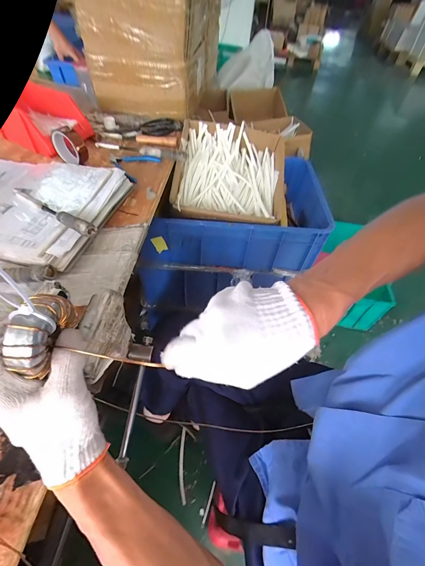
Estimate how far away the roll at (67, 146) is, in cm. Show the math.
Edge pixels: (53, 146), (86, 147)
True span parallel to the image plane ≈ 8.4 cm
Apparent span = √((86 − 53)² + (147 − 146)²) = 33 px
Focal length ≈ 280 px
Depth = focal length × true span / apparent span = 280 × 8.4 / 33 = 71.3 cm
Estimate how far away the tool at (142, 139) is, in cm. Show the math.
Edge pixels: (112, 141), (180, 138)
True span parallel to the image plane ≈ 20.3 cm
Apparent span = √((180 − 112)² + (141 − 138)²) = 68 px
Depth = focal length × true span / apparent span = 280 × 20.3 / 68 = 83.6 cm
